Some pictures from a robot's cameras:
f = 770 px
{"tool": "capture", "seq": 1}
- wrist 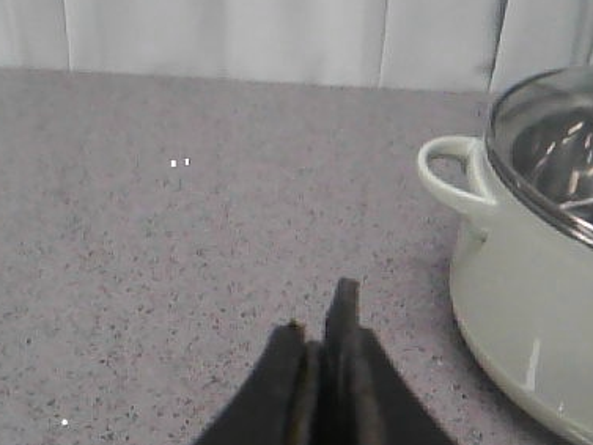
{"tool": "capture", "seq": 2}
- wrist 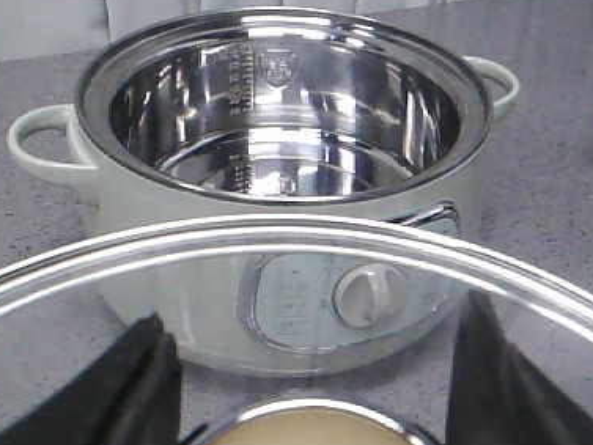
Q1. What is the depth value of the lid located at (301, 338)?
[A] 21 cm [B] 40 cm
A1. B

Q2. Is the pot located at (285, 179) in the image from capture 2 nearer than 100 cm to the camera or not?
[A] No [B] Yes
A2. B

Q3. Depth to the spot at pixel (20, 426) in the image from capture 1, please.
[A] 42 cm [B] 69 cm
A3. A

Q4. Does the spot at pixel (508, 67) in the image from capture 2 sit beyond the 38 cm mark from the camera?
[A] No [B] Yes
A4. B

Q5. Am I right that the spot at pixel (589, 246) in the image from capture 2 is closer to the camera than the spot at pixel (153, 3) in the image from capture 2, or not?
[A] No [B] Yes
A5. B

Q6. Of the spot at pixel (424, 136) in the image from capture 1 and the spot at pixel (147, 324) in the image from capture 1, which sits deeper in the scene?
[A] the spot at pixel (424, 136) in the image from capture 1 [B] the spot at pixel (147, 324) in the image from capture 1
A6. A

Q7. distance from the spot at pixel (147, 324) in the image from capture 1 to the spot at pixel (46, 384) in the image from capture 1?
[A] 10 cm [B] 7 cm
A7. B

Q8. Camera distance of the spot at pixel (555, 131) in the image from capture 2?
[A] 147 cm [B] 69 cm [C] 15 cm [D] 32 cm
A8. B

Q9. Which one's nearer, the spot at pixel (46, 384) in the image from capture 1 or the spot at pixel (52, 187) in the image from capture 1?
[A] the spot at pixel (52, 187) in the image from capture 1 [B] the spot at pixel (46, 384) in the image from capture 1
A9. B

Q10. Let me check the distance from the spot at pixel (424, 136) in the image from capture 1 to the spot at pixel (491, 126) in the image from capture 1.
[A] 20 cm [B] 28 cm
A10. B

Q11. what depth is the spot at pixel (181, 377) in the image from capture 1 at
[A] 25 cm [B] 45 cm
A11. B

